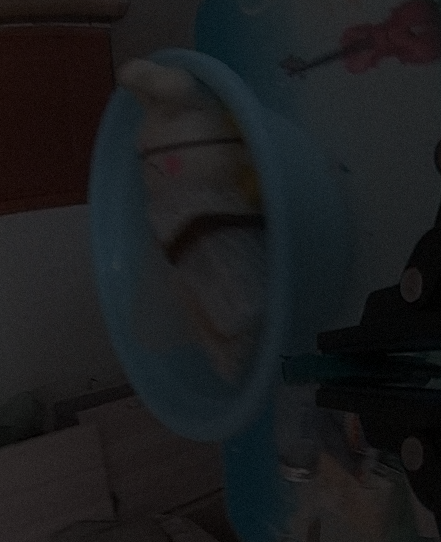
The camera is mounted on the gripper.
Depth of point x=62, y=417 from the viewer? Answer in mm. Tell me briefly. Approximately 1275mm.
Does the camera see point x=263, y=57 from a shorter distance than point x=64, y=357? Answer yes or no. yes
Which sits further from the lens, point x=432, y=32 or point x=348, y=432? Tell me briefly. Point x=348, y=432 is further.
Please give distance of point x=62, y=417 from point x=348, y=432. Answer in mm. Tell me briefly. I'd say 1257mm.
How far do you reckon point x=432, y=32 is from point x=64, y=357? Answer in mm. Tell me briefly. 1653mm or so.
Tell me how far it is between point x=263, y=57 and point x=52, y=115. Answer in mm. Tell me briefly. That's roughly 1589mm.
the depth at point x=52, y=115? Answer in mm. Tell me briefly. About 1623mm from the camera.
